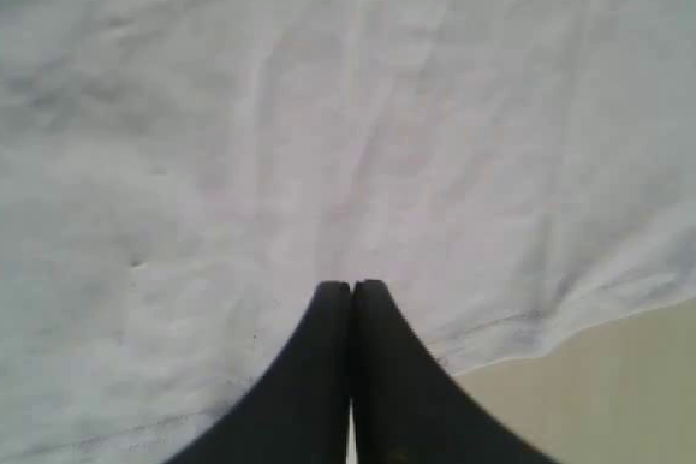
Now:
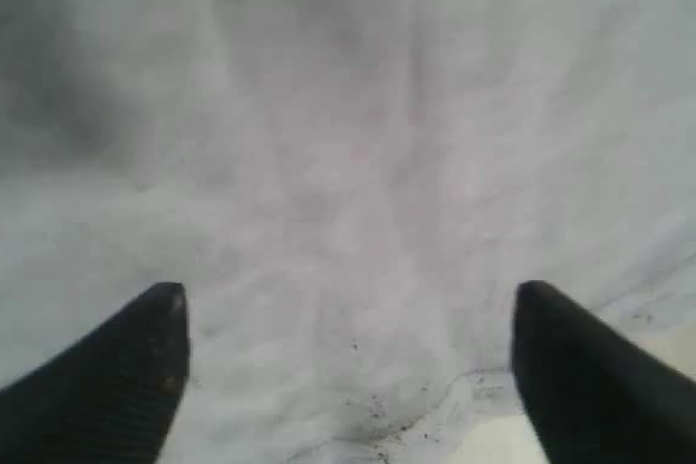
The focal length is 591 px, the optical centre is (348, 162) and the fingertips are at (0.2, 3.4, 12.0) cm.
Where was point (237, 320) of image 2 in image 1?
[174, 295]
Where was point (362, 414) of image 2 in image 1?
[235, 393]
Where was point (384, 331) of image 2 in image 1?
[278, 327]
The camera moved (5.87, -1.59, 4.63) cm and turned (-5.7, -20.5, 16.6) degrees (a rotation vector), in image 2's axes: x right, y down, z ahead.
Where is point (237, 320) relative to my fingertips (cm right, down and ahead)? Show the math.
Same point in image 1: (174, 295)
Lens distortion: small
Without the rotation = (174, 295) rotated by (5.7, 20.5, -16.6) degrees = (423, 244)
Disparity in x = 423 − 237 = 186 px
Pixels from centre = 423 − 348 = 75 px
Depth = (focal length × move right − pixels from centre × move ahead) ÷ disparity = (591 × 5.87 − 75 × 4.63) ÷ 186 = (3469.17 − 347.25) ÷ 186 = 3121.92 ÷ 186 = 16.8 cm
Right of the camera = (x − centre x) × depth ÷ focal length = (237 − 348) × 16.8 ÷ 591 = -3.2 cm
Down from the camera = (y − centre y) × depth ÷ focal length = (320 − 162) × 16.8 ÷ 591 = 4.5 cm
From the fingertips = (right, down, depth) − fingertips = (-3.2, 4.5, 16.8) − (0.2, 3.4, 12.0) = (-3.4, 1.1, 4.8) cm
Would the fingertips close on that exact spot? no
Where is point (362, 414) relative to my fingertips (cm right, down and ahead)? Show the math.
Same point in image 1: (235, 393)
Lens distortion: small
Without the rotation = (235, 393) rotated by (5.7, 20.5, -16.6) degrees = (508, 322)
Disparity in x = 508 − 362 = 146 px
Pixels from centre = 508 − 348 = 160 px
Depth = (focal length × move right − pixels from centre × move ahead) ÷ disparity = (591 × 5.87 − 160 × 4.63) ÷ 146 = (3469.17 − 740.8) ÷ 146 = 2728.37 ÷ 146 = 18.7 cm
Right of the camera = (x − centre x) × depth ÷ focal length = (362 − 348) × 18.7 ÷ 591 = 0.4 cm
Down from the camera = (y − centre y) × depth ÷ focal length = (414 − 162) × 18.7 ÷ 591 = 8.0 cm
From the fingertips = (right, down, depth) − fingertips = (0.4, 8.0, 18.7) − (0.2, 3.4, 12.0) = (0.2, 4.6, 6.7) cm
Would the fingertips close on that exact spot? no
